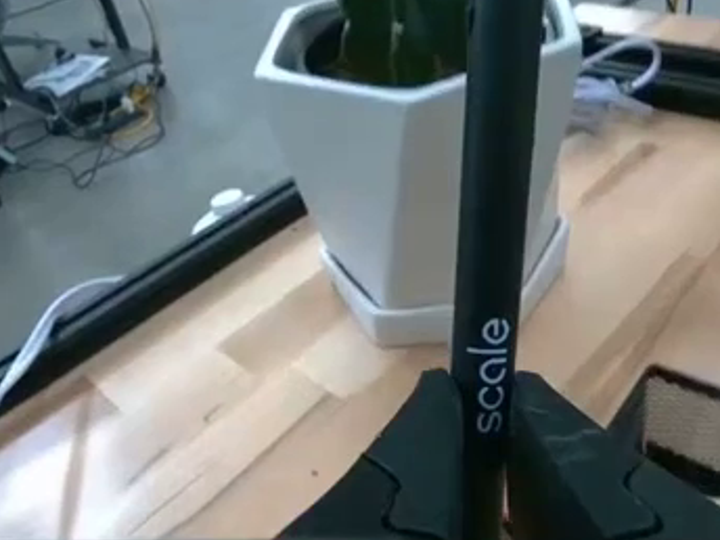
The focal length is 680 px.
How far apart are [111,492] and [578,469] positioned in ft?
0.891

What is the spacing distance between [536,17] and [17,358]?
31.5 centimetres

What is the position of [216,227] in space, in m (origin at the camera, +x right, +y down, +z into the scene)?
(-0.086, -0.026, 0.420)

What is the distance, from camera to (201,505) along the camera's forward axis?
282 millimetres

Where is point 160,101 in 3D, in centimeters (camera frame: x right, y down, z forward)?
(-85.9, -73.0, 303.8)

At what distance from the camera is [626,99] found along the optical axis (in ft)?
1.456

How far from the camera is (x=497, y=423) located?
9.1 cm

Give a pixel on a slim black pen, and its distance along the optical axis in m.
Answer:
[492,195], 0.093 m

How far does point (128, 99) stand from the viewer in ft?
9.865

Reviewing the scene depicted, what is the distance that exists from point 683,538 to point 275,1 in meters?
4.140

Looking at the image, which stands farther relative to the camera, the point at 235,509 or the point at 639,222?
the point at 639,222

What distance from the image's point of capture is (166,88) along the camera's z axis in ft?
10.296

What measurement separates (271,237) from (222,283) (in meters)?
0.047

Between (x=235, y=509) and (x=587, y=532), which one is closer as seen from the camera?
(x=587, y=532)

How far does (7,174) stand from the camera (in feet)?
8.956

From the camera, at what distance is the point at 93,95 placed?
2951mm

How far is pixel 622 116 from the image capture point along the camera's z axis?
471 millimetres

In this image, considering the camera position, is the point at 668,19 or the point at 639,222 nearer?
the point at 639,222
